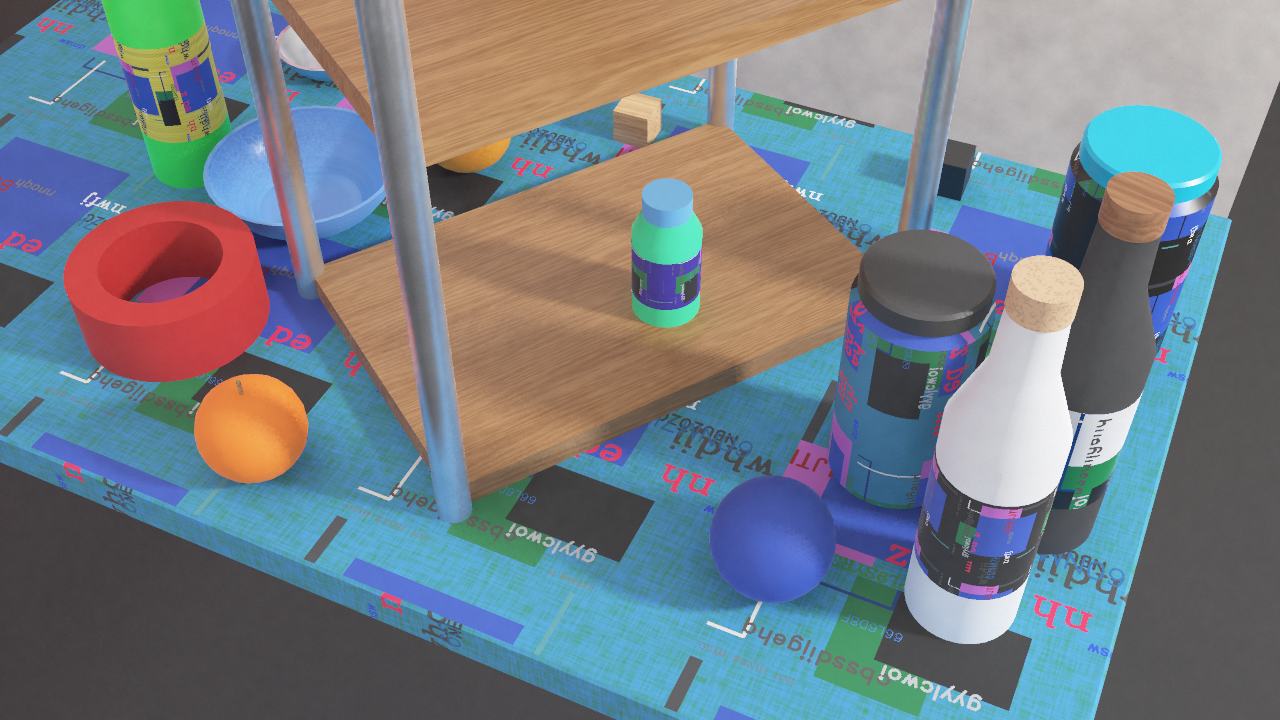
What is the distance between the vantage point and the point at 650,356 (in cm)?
87.3

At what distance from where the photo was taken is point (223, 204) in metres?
0.957

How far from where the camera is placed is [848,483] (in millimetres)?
810

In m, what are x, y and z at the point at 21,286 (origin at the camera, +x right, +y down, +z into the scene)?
(-0.406, -0.048, 0.943)

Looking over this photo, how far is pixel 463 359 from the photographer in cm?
87.2

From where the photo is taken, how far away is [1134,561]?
78.8 cm

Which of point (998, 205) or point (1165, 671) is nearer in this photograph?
point (998, 205)

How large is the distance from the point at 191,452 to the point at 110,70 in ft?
1.366

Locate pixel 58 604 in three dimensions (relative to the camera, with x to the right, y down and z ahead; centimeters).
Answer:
(-65.7, 27.6, 162.2)

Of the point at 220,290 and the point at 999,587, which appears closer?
the point at 999,587

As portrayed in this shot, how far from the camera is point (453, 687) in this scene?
154.6 cm

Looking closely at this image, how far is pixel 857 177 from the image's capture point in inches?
40.20

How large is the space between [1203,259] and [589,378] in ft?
1.398

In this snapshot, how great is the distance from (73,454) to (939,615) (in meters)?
0.503

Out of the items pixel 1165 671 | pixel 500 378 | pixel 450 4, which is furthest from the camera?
pixel 1165 671

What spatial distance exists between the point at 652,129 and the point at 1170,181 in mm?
390

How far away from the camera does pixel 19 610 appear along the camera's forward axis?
1.616 metres

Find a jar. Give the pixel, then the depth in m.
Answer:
(906,360), 0.722 m
